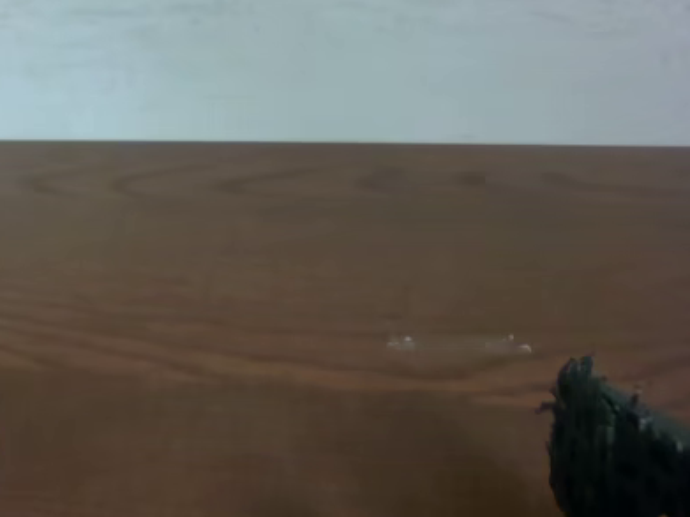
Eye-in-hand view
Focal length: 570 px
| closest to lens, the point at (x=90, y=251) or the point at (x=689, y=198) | point at (x=90, y=251) |
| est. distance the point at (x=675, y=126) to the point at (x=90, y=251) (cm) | 56.1 |
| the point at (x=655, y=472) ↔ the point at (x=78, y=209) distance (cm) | 50.0 |
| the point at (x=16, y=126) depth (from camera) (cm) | 60.4 |
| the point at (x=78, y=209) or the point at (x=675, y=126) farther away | point at (x=675, y=126) |
